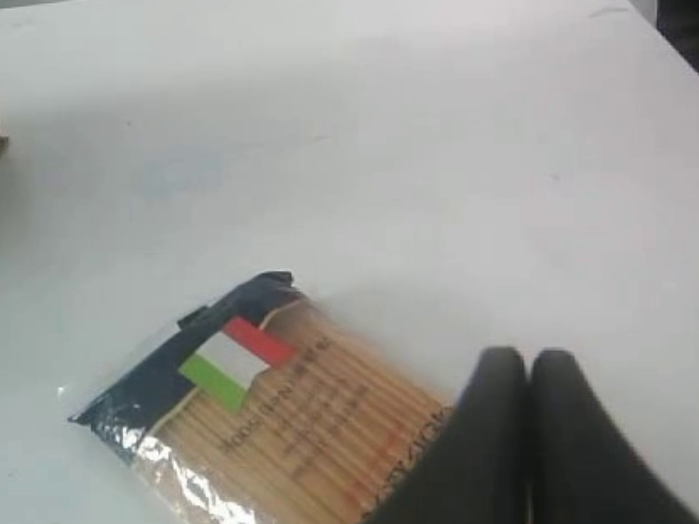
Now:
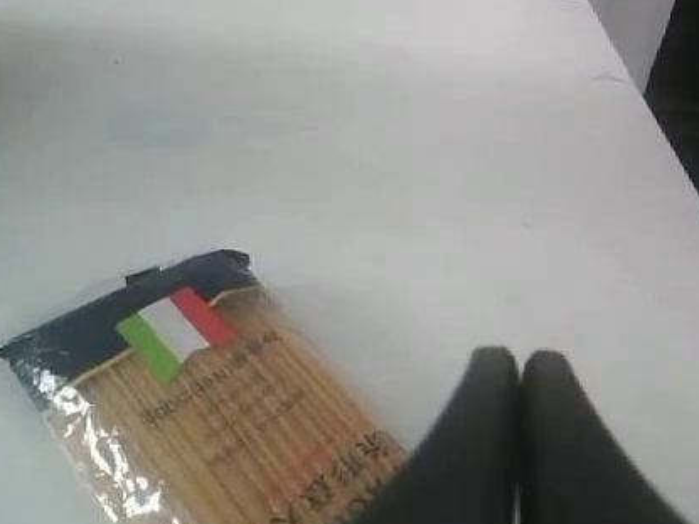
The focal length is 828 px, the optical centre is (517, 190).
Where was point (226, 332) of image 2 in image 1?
[282, 349]
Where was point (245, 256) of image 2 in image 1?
[287, 275]
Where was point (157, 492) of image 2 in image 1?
[251, 514]
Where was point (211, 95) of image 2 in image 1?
[225, 130]
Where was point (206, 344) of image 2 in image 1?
[265, 365]
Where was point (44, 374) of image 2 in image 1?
[124, 431]
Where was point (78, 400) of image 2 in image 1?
[159, 447]
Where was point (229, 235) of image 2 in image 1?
[271, 258]
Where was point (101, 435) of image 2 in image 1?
[189, 474]
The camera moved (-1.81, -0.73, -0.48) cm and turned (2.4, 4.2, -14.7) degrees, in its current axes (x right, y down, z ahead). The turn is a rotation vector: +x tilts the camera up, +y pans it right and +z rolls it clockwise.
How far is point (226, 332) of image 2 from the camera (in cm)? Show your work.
Match in image 1: (282, 349)
Lens distortion: small
Without the rotation = (282, 349) rotated by (-2.4, -4.2, 14.7) degrees = (175, 314)
Parallax in x = 175 - 226 = -51 px
Pixels from centre = 175 - 517 = -342 px
Depth = (focal length * move right - pixels from centre * move ahead) / parallax = (828 * (-1.81) - (-342) * (-0.48)) / (-51) = (-1498.68 - 164.16) / (-51) = -1662.84 / (-51) = 32.6 cm
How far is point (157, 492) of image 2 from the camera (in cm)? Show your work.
Match in image 1: (251, 514)
Lens distortion: small
Without the rotation = (251, 514) rotated by (-2.4, -4.2, 14.7) degrees = (95, 475)
Parallax in x = 95 - 157 = -62 px
Pixels from centre = 95 - 517 = -422 px
Depth = (focal length * move right - pixels from centre * move ahead) / parallax = (828 * (-1.81) - (-422) * (-0.48)) / (-62) = (-1498.68 - 202.56) / (-62) = -1701.24 / (-62) = 27.4 cm
